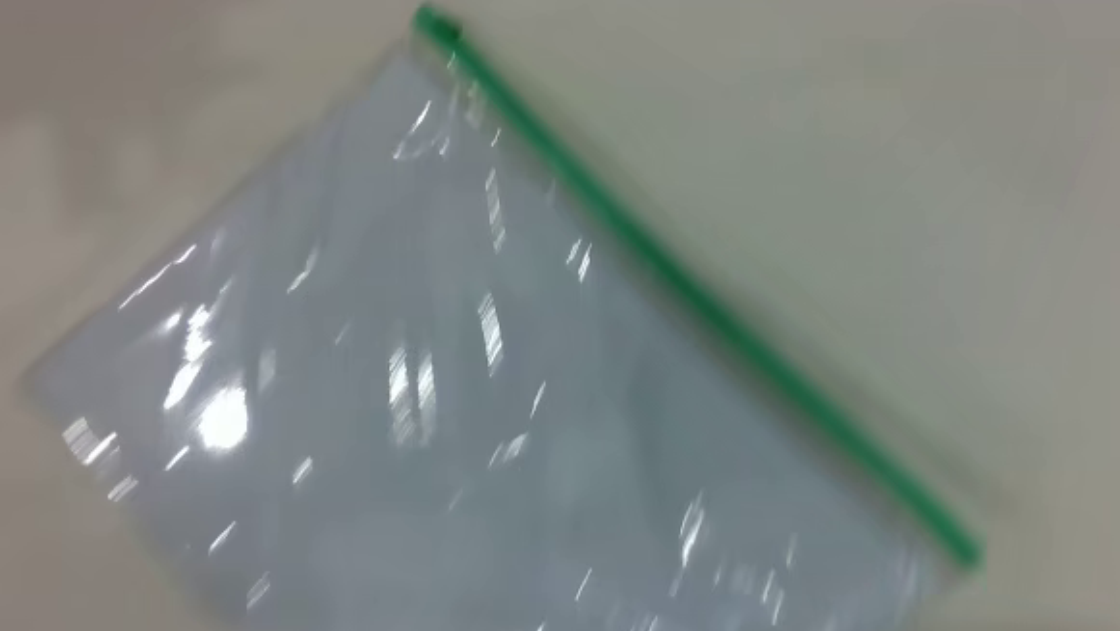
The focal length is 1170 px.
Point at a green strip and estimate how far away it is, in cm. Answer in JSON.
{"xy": [430, 24], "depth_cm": 50.4}
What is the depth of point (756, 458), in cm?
45.0
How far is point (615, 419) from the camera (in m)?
0.462
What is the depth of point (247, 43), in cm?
52.2
